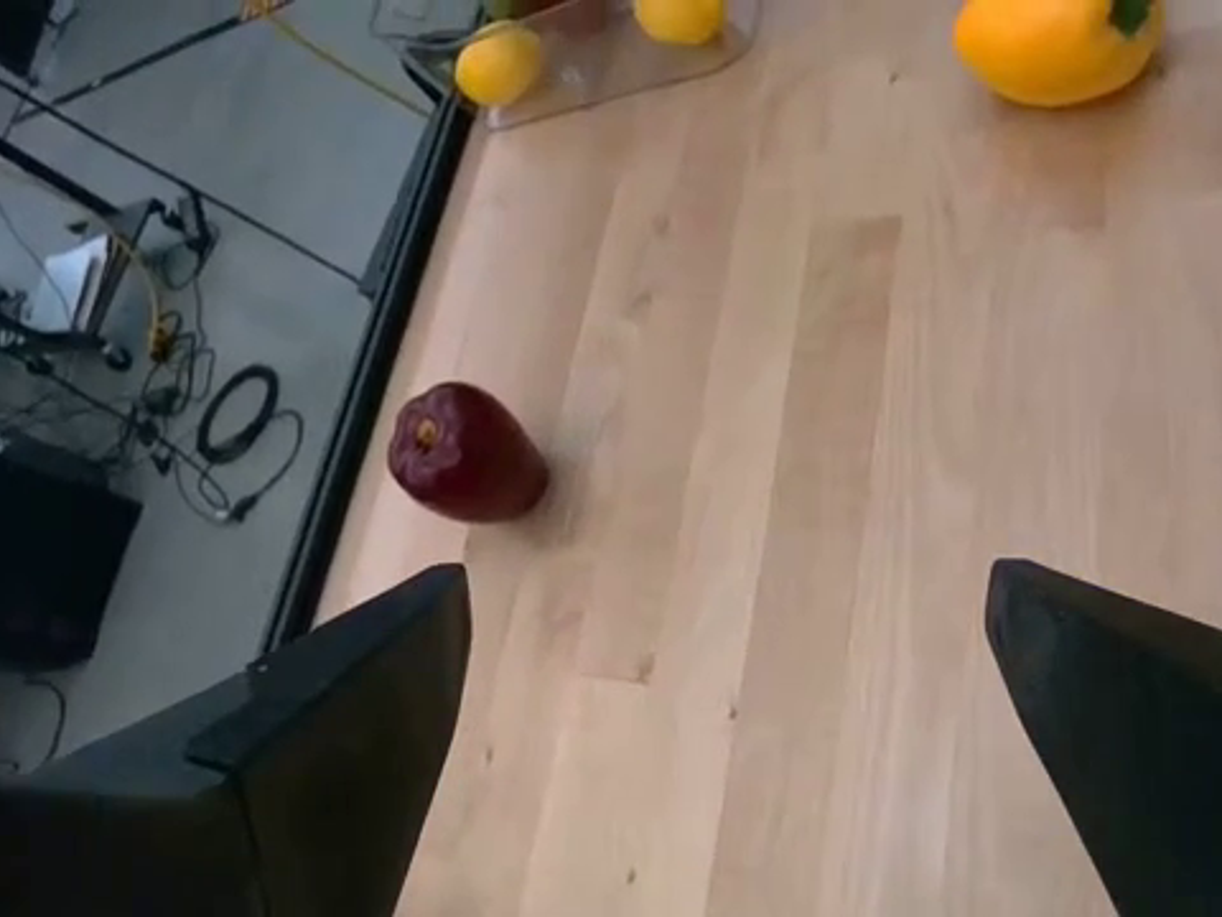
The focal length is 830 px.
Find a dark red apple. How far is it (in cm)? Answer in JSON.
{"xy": [464, 457], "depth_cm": 41.3}
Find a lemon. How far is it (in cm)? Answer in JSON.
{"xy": [502, 54], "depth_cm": 57.8}
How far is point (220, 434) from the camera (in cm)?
223.5
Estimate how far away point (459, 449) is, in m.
0.41
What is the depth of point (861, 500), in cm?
37.4
